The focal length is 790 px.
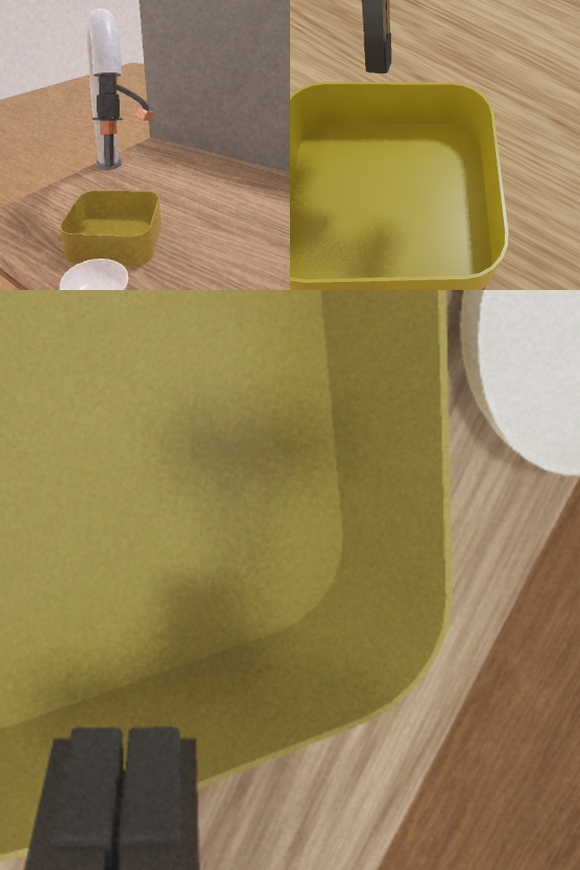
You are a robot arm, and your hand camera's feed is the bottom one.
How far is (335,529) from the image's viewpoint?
376 mm

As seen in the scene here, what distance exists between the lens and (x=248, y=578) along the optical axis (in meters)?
0.365

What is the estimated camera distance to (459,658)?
0.450 m

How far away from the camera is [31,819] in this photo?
28.4 centimetres

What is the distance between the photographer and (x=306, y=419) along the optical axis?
1.140ft

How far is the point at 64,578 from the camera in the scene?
324 millimetres

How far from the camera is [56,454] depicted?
0.303 m

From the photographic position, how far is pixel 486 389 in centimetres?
32.9

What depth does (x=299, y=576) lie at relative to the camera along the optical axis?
37.7 cm

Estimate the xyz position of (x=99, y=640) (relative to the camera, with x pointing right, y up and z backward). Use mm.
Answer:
(-84, -26, -342)

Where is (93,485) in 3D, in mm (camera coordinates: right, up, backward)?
(-80, 38, -314)
